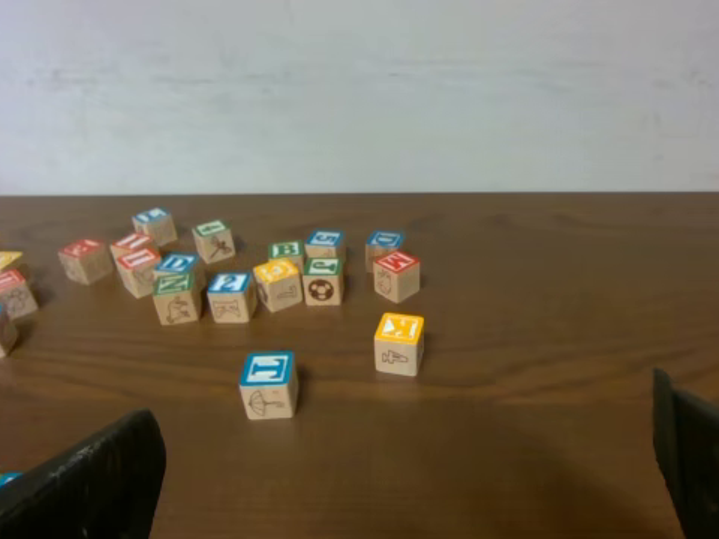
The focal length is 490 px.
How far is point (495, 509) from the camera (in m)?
0.256
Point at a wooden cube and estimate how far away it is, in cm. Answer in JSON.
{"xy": [268, 376], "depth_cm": 30.1}
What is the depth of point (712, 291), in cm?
42.1
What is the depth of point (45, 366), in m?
0.356
